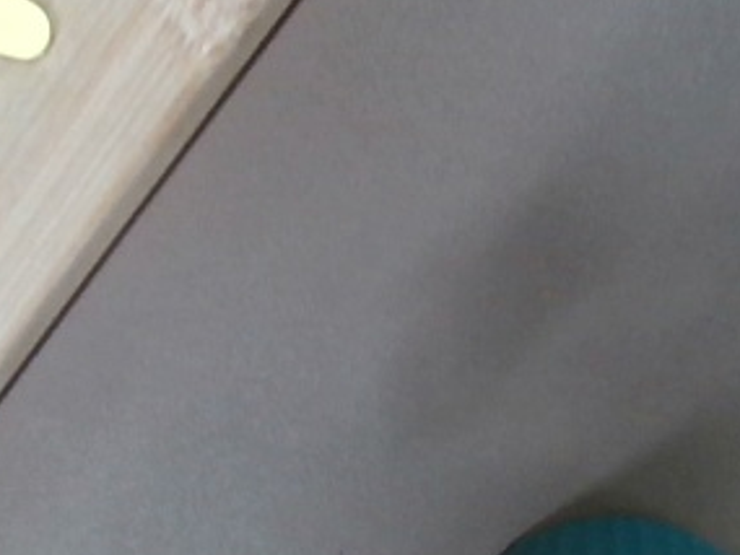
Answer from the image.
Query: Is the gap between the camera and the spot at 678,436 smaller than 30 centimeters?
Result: Yep.
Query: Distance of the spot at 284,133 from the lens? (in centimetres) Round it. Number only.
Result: 23
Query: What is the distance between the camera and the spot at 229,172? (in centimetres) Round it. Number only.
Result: 23
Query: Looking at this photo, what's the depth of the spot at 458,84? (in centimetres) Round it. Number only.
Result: 22
